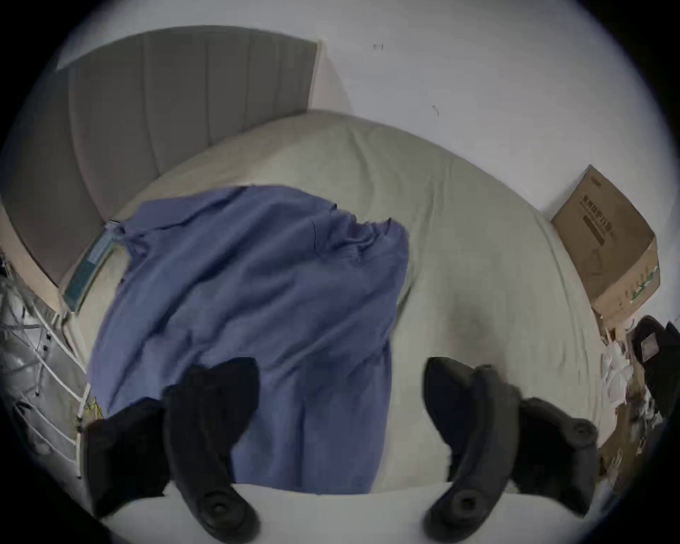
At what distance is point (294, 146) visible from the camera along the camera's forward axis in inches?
15.54

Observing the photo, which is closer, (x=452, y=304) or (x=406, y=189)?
(x=452, y=304)

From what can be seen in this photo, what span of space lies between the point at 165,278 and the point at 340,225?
0.666ft

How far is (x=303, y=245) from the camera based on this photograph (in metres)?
0.214

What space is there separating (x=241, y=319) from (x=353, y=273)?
12.3cm

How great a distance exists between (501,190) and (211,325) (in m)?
0.998

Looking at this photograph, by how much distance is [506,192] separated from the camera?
0.635 meters

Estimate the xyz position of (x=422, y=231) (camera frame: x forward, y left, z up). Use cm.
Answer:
(28.8, -12.6, 6.3)

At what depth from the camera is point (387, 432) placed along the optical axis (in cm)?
13.1

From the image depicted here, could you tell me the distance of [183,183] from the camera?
263 mm

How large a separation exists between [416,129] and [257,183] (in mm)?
839

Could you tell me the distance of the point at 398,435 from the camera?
0.424 ft

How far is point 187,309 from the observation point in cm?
14.2

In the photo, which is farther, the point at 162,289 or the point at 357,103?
the point at 357,103

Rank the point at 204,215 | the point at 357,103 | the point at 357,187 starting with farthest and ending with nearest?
the point at 357,103 → the point at 357,187 → the point at 204,215

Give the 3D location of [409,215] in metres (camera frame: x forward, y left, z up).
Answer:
(0.307, -0.113, 0.093)

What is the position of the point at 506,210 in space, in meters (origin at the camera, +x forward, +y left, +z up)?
(0.479, -0.528, 0.199)

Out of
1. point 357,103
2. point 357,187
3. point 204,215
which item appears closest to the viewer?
point 204,215

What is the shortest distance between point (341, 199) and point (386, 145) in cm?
37.9

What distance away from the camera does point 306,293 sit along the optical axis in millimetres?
191

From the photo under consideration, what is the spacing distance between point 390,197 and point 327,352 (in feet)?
0.896

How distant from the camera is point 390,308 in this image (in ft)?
0.666

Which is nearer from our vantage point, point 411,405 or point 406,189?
point 411,405
